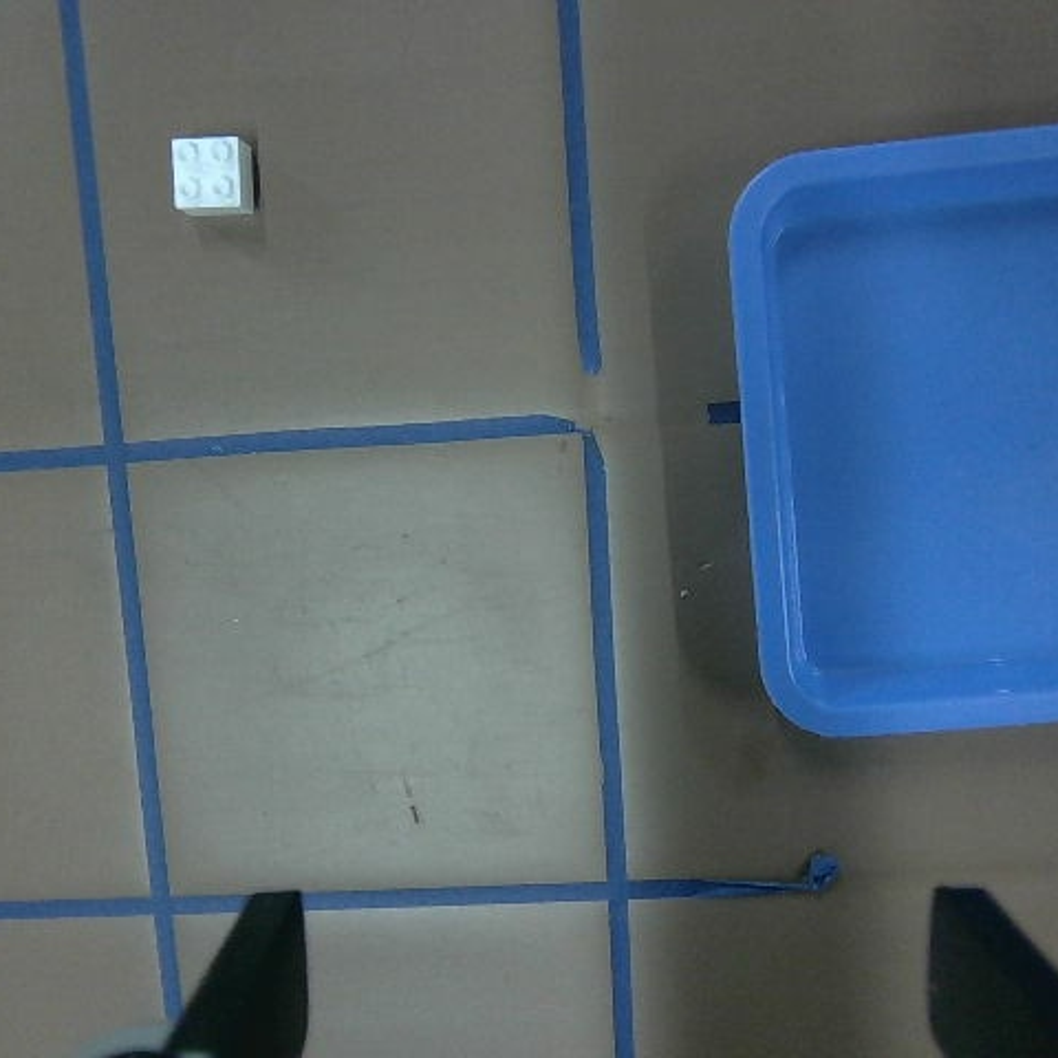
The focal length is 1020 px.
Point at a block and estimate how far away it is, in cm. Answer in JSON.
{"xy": [212, 175], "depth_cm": 48.4}
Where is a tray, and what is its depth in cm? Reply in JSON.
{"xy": [770, 441], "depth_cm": 46.3}
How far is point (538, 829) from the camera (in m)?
0.523
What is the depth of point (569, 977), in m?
0.530
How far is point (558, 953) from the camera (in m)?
0.529
